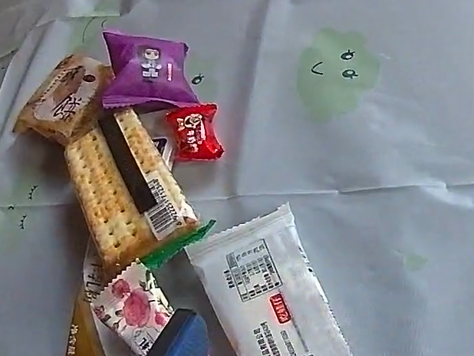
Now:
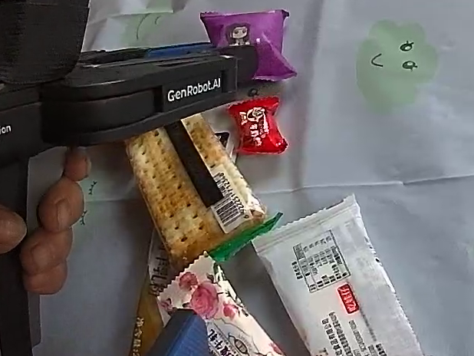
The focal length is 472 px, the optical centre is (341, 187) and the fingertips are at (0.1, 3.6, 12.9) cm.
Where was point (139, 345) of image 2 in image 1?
[74, 353]
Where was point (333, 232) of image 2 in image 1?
[266, 241]
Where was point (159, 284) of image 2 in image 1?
[93, 290]
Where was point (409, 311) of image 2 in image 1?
[342, 322]
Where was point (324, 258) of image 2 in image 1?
[257, 267]
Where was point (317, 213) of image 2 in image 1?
[250, 221]
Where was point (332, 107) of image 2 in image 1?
[271, 115]
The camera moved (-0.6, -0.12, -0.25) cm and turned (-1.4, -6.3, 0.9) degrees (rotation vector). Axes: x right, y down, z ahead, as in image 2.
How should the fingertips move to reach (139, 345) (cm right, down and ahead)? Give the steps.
Match in image 1: (74, 353)
Lens distortion: too large to triangulate
Depth ~ 19.8 cm
Right of the camera ~ -9.4 cm
Down from the camera ~ 7.4 cm
From the fingertips = (right, down, depth) - fingertips = (-9.4, 7.4, 19.8) - (0.1, 3.6, 12.9) = (-9.5, 3.8, 6.9) cm
Would closing now pinch that exact spot? no
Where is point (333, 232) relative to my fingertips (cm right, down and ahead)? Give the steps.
Match in image 1: (266, 241)
Lens distortion: small
With the camera's turn undone = (266, 241) rotated by (1.4, 6.3, -0.9) degrees = (319, 230)
Shift in x = 319 - 333 = -14 px
Pixels from centre = 319 - 341 = -22 px
Depth = (focal length * move right - pixels from centre * move ahead) / shift = (472 * (-0.6) - (-22) * (-0.25)) / (-14) = (-283.2 - 5.5) / (-14) = -288.7 / (-14) = 20.6 cm
Right of the camera = (x - centre x) * depth / focal length = (333 - 341) * 20.6 / 472 = -0.3 cm
Down from the camera = (y - centre y) * depth / focal length = (232 - 187) * 20.6 / 472 = 2.0 cm
From the fingertips = (right, down, depth) - fingertips = (-0.3, 2.0, 20.6) - (0.1, 3.6, 12.9) = (-0.4, -1.6, 7.7) cm
Would closing now pinch that exact spot? no
